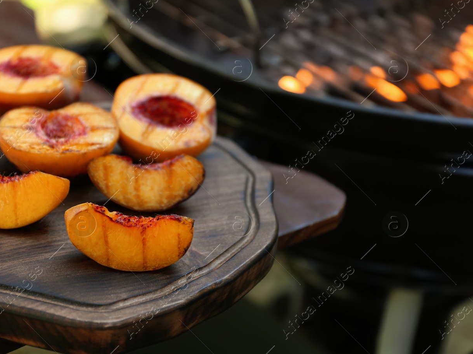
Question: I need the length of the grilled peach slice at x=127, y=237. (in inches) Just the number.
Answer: 2.5

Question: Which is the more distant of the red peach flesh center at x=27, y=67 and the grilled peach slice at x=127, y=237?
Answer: red peach flesh center

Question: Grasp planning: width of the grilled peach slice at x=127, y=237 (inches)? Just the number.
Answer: 1.1

